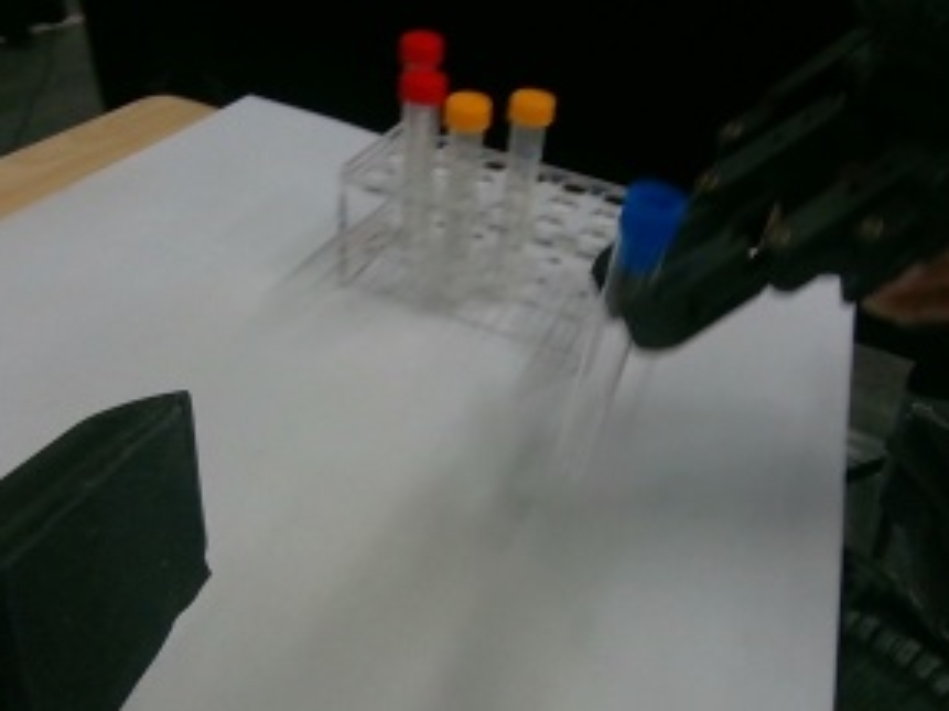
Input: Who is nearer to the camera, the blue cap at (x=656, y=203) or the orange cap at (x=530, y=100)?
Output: Checking the blue cap at (x=656, y=203) against the orange cap at (x=530, y=100), the one with less depth is the blue cap.
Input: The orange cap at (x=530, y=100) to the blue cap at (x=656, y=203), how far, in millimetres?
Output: Taking depth into account, the orange cap at (x=530, y=100) and the blue cap at (x=656, y=203) are 184 millimeters apart.
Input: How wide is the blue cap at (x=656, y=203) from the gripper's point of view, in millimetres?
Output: Edge to edge, the blue cap at (x=656, y=203) spans 16 millimeters.
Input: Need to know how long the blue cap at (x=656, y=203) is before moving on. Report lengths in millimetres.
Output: The overall length of the blue cap at (x=656, y=203) works out to 27 millimeters.
